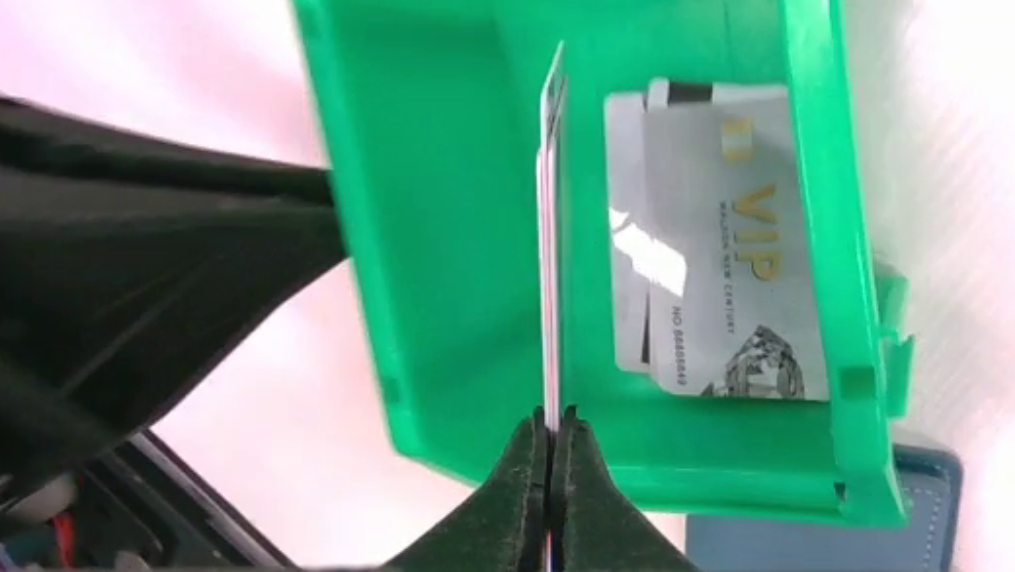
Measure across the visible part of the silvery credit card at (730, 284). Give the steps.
Real size ≈ 8.6 cm
Endpoints: (714, 104), (741, 396)
Size in pixels = sqrt((741 - 714)^2 + (396 - 104)^2) = 293 px
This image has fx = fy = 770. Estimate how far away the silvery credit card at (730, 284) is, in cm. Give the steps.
Depth = focal length * real size / size in pixels = 770 * 8.6 / 293 = 22.6 cm
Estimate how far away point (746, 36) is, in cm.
20.6
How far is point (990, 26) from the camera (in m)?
0.18
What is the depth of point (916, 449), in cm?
21.9
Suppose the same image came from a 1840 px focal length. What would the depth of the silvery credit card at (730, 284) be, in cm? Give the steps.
Depth = focal length * real size / size in pixels = 1840 * 8.6 / 293 = 54.0 cm
